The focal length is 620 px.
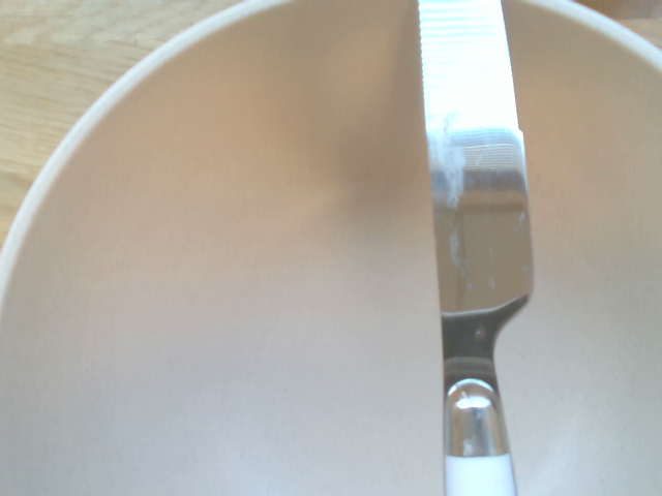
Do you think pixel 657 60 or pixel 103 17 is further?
pixel 103 17

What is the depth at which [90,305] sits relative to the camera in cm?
18.6

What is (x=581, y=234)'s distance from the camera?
0.682ft

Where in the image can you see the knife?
[476,207]

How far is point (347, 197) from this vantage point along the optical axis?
0.23 meters

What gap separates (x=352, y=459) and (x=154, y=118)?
0.452ft

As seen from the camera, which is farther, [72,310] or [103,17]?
[103,17]

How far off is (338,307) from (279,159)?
6.0cm

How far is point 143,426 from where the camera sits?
20.3cm

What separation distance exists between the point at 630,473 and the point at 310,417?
0.355 feet

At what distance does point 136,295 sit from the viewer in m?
0.20

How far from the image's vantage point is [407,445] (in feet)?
0.75

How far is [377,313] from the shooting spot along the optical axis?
23.4 centimetres

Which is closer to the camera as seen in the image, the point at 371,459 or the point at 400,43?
the point at 400,43

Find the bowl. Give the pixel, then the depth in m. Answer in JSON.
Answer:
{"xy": [228, 257], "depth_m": 0.223}

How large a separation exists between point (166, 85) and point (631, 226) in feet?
0.47

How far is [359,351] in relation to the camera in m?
0.23

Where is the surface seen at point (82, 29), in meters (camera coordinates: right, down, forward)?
(-0.104, -0.092, 0.265)

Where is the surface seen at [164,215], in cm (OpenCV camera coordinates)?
(-5.2, -1.1, 19.8)
